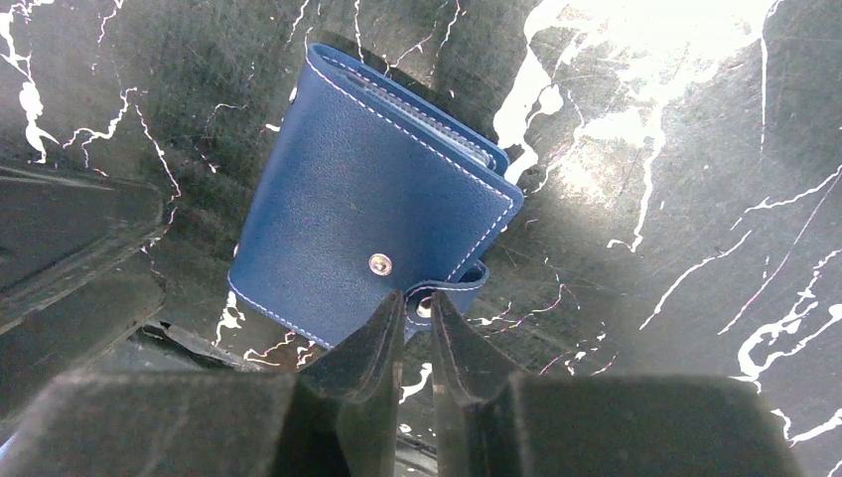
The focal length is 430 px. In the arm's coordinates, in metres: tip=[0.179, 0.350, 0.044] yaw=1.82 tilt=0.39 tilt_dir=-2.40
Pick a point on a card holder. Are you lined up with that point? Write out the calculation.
Card holder: at (384, 204)
Going straight down, the gripper lands at: (403, 281)
Offset right in the image ≈ -0.006 m
Offset up in the image ≈ 0.030 m
Image right, in the arm's axes = (cos(yaw), sin(yaw)) = (cos(1.82), sin(1.82)) = (-0.247, 0.969)
Image up, in the arm's axes = (-sin(yaw), cos(yaw)) = (-0.969, -0.247)
Move = offset right × image right + offset up × image up = -0.006 × (-0.247, 0.969) + 0.030 × (-0.969, -0.247) = (-0.028, -0.013) m
Goal = tip + move = (0.179, 0.350) + (-0.028, -0.013) = (0.151, 0.337) m
Length of the move = √((-0.028)² + (-0.013)²) = 0.031 m
Lined up (within 0.02 m)? 0.031 ≥ 0.02, so no
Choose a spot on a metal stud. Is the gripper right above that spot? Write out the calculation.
Metal stud: at (378, 262)
Going straight down, the gripper lands at: (403, 281)
Offset right in the image ≈ -0.009 m
Offset up in the image ≈ 0.006 m
Image right, in the arm's axes = (cos(yaw), sin(yaw)) = (cos(1.82), sin(1.82)) = (-0.247, 0.969)
Image up, in the arm's axes = (-sin(yaw), cos(yaw)) = (-0.969, -0.247)
Move = offset right × image right + offset up × image up = -0.009 × (-0.247, 0.969) + 0.006 × (-0.969, -0.247) = (-0.004, -0.010) m
Goal = tip + move = (0.179, 0.350) + (-0.004, -0.010) = (0.175, 0.340) m
Length of the move = √((-0.004)² + (-0.010)²) = 0.011 m
Lined up (within 0.02 m)? 0.011 < 0.02, so yes
